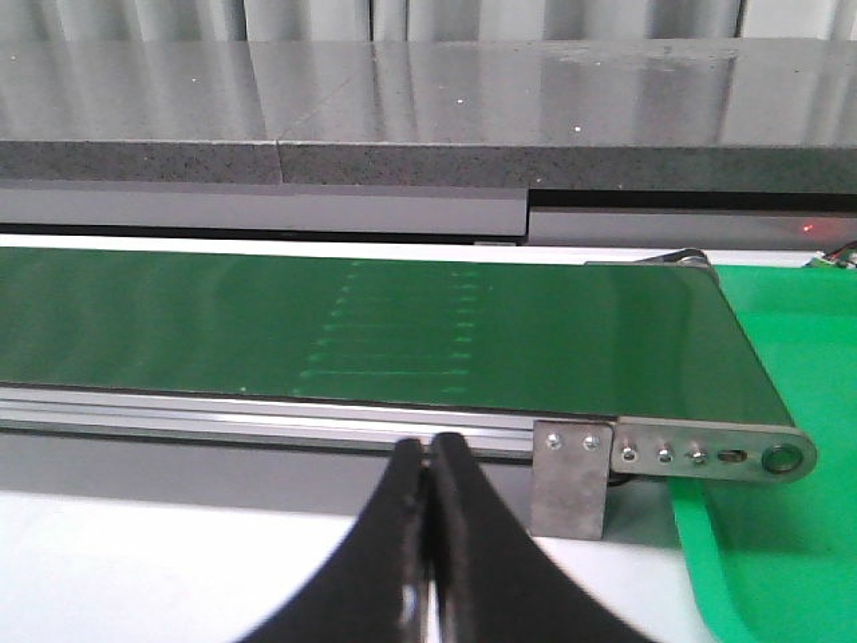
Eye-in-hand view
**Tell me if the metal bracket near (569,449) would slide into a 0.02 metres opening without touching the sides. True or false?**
false

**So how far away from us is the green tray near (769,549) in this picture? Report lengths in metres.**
0.302 metres

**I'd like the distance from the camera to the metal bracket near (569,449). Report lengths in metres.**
0.290 metres

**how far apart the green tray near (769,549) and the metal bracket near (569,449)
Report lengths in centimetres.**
10.5 centimetres

